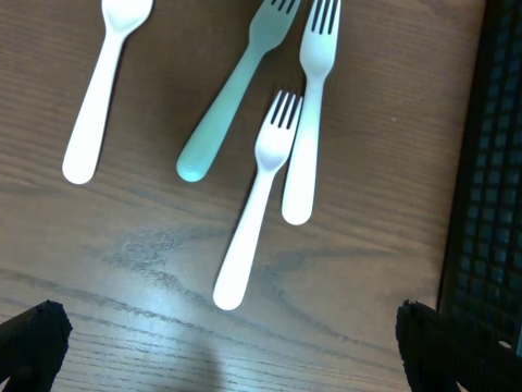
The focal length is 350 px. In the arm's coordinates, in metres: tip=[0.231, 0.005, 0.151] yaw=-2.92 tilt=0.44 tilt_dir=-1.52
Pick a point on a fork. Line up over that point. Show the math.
Fork: at (275, 137)
Going straight down, the gripper lands at: (209, 237)
Offset right in the picture ~ 0.046 m
Offset up in the picture ~ 0.073 m
Picture right, in the arm's axes = (cos(yaw), sin(yaw)) = (cos(-2.92), sin(-2.92)) = (-0.976, -0.220)
Picture up, in the arm's axes = (-sin(yaw), cos(yaw)) = (0.220, -0.976)
Move = offset right * picture right + offset up * picture up = 0.046 * (-0.976, -0.220) + 0.073 * (0.220, -0.976) = (-0.029, -0.081) m
New position = tip + move = (0.231, 0.005) + (-0.029, -0.081) = (0.202, -0.076) m
Distance to move = sqrt((-0.029)**2 + (-0.081)**2) = 0.086 m
Lined up to begin with (within 0.02 m)? 0.086 >= 0.02, so no
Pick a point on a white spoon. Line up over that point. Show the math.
White spoon: at (82, 162)
Going straight down, the gripper lands at: (209, 237)
Offset right in the picture ~ -0.091 m
Offset up in the picture ~ 0.053 m
Picture right, in the arm's axes = (cos(yaw), sin(yaw)) = (cos(-2.92), sin(-2.92)) = (-0.976, -0.220)
Picture up, in the arm's axes = (-sin(yaw), cos(yaw)) = (0.220, -0.976)
Move = offset right * picture right + offset up * picture up = -0.091 * (-0.976, -0.220) + 0.053 * (0.220, -0.976) = (0.100, -0.032) m
New position = tip + move = (0.231, 0.005) + (0.100, -0.032) = (0.331, -0.027) m
Distance to move = sqrt(0.100**2 + (-0.032)**2) = 0.105 m
Lined up to begin with (within 0.02 m)? 0.105 >= 0.02, so no
